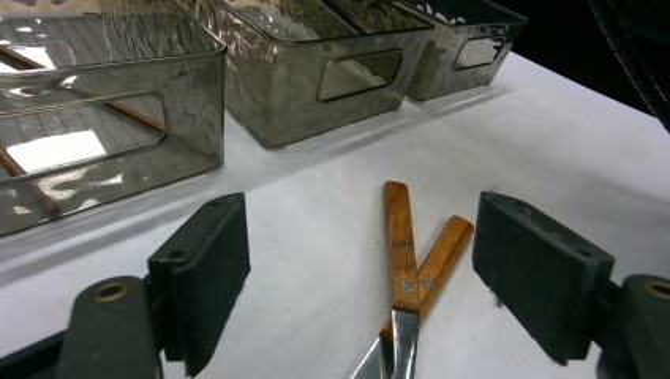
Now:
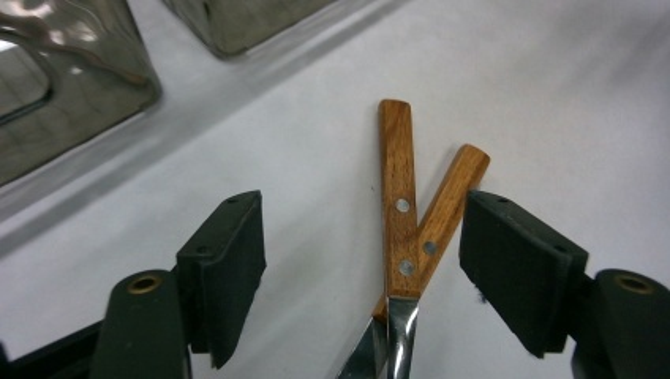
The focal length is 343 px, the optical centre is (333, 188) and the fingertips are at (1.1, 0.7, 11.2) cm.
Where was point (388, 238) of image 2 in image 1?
[392, 266]
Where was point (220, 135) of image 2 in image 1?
[261, 194]
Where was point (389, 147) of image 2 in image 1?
[391, 209]
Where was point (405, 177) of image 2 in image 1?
[404, 229]
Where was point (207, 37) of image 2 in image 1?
[261, 134]
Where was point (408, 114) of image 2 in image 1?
[406, 191]
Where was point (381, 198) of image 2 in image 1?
[386, 246]
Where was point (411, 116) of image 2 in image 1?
[408, 191]
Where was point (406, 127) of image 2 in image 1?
[405, 198]
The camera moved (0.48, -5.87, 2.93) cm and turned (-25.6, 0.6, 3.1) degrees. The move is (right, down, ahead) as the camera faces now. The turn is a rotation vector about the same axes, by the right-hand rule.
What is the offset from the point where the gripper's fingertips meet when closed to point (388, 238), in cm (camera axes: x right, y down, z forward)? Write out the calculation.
Match in image 1: (392, 266)
Lens distortion: small
Without the rotation = (392, 266) rotated by (25.6, -0.6, -3.1) degrees = (388, 107)
Shift in y = 107 − 238 = -131 px
Pixels from centre = 107 − 188 = -81 px
Depth = (focal length × move down − pixels from centre × move ahead) ÷ shift = (343 × (-5.87) − (-81) × 2.93) ÷ (-131) = (-2013.41 − (-237.33)) ÷ (-131) = -1776.08 ÷ (-131) = 13.6 cm
Right of the camera = (x − centre x) × depth ÷ focal length = (388 − 333) × 13.6 ÷ 343 = 2.2 cm
Down from the camera = (y − centre y) × depth ÷ focal length = (238 − 188) × 13.6 ÷ 343 = 2.0 cm
From the fingertips = (right, down, depth) − fingertips = (2.2, 2.0, 13.6) − (1.1, 0.7, 11.2) = (1.1, 1.3, 2.4) cm
Between the fingers? no
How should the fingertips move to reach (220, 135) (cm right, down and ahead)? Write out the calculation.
Match in image 1: (261, 194)
Lens distortion: small
Without the rotation = (261, 194) rotated by (25.6, -0.6, -3.1) degrees = (246, 36)
Shift in y = 36 − 135 = -99 px
Pixels from centre = 36 − 188 = -152 px
Depth = (focal length × move down − pixels from centre × move ahead) ÷ shift = (343 × (-5.87) − (-152) × 2.93) ÷ (-99) = (-2013.41 − (-445.36)) ÷ (-99) = -1568.05 ÷ (-99) = 15.8 cm
Right of the camera = (x − centre x) × depth ÷ focal length = (220 − 333) × 15.8 ÷ 343 = -5.2 cm
Down from the camera = (y − centre y) × depth ÷ focal length = (135 − 188) × 15.8 ÷ 343 = -2.4 cm
From the fingertips = (right, down, depth) − fingertips = (-5.2, -2.4, 15.8) − (1.1, 0.7, 11.2) = (-6.3, -3.1, 4.6) cm
Between the fingers? no
